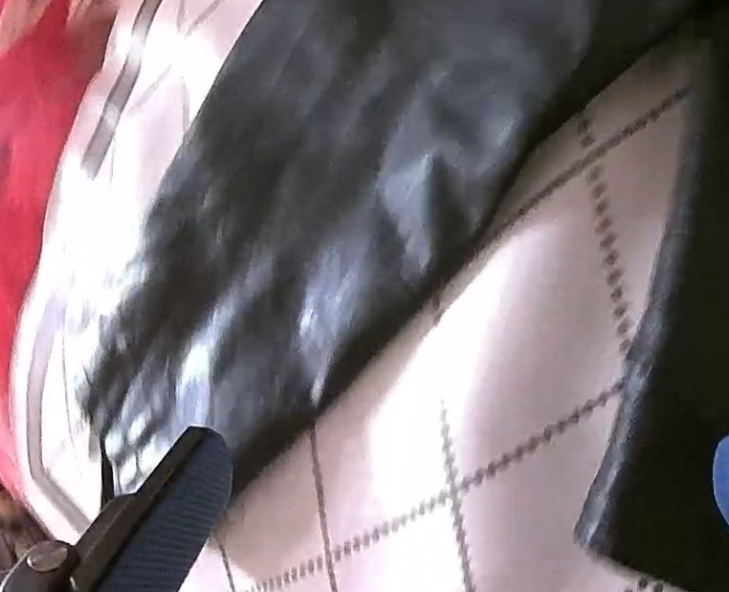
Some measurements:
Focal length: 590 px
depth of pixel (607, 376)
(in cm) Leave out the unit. 14.2
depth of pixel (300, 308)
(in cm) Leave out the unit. 20.0
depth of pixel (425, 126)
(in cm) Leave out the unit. 17.1
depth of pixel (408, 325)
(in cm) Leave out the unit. 18.1
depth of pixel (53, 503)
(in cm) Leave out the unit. 31.4
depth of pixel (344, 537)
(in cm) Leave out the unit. 19.4
